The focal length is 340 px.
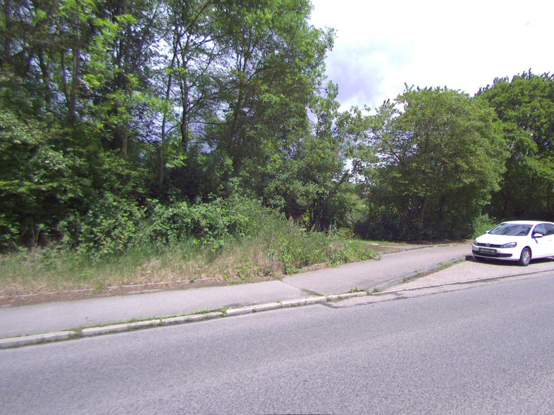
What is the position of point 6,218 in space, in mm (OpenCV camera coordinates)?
(-5710, 234, 7653)

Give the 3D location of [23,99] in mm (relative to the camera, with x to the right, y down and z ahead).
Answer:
(-5357, -2206, 7659)

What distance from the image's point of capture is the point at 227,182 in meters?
11.3

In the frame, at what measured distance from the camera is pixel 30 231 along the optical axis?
26.6 feet

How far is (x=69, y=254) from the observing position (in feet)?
24.6

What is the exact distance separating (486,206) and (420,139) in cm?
1339

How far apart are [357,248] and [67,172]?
8.56 m

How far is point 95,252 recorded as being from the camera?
26.0 ft

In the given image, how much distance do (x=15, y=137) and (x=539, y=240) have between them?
1549 cm

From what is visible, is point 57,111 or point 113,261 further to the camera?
point 57,111

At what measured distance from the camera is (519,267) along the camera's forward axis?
33.2 ft

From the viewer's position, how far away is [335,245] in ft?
34.5

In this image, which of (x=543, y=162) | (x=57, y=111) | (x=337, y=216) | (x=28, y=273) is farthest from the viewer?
(x=543, y=162)

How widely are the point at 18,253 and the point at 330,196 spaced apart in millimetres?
20223

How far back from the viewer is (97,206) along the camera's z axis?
8.60 m

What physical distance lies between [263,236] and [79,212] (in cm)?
448

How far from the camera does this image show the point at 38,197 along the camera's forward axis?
325 inches

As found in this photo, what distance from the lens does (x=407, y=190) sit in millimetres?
23838

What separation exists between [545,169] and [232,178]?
2842cm

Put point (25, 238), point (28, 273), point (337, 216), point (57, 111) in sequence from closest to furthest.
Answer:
point (28, 273), point (25, 238), point (57, 111), point (337, 216)

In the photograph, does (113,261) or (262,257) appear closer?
(113,261)

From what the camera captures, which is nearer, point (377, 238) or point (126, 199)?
point (126, 199)

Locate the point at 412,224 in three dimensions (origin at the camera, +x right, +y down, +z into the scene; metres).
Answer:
(10.44, 1.27, 25.49)
